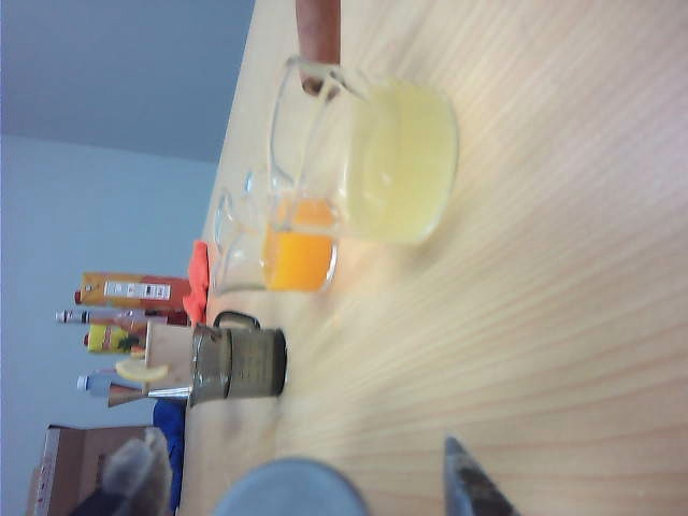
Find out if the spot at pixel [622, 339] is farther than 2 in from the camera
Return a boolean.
true
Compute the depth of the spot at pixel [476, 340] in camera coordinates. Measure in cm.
15 cm
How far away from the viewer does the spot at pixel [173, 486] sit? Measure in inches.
43 in
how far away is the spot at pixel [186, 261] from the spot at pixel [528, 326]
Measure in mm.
2527 mm
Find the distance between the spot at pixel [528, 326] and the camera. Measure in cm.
13 cm
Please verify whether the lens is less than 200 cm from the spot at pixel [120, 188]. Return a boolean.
false
